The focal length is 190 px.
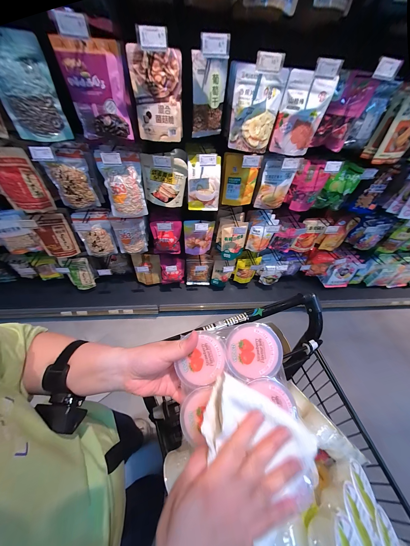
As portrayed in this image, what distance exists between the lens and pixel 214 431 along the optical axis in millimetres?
210

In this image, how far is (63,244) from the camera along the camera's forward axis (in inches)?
44.92

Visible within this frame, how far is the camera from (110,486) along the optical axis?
13.09 inches

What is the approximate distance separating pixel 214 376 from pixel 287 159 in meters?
0.882

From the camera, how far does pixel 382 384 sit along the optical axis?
5.173 feet

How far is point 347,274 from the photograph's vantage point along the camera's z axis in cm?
166.1

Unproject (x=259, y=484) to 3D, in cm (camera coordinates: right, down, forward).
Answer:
(5.6, 21.5, 19.1)

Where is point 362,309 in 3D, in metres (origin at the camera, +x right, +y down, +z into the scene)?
(1.484, 0.348, 1.776)

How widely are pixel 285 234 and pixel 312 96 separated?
0.698m

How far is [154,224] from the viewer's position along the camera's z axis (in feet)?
3.358

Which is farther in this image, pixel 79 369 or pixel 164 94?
pixel 164 94

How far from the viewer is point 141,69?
0.617 meters

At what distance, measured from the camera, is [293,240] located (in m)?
1.316

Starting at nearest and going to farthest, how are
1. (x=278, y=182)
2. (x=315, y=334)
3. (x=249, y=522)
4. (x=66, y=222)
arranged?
(x=249, y=522), (x=315, y=334), (x=278, y=182), (x=66, y=222)

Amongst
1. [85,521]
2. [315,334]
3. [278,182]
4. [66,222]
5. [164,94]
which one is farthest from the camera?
[66,222]

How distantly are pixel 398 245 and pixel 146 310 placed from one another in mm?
2062

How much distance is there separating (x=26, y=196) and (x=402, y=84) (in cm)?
170.0

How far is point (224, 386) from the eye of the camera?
0.702 ft

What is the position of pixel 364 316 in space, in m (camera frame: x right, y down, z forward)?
(1.488, 0.409, 1.757)

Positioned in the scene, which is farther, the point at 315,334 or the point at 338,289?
the point at 338,289

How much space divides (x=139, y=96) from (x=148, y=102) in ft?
0.102

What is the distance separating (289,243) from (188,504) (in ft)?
4.477

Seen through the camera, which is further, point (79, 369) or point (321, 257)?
point (321, 257)
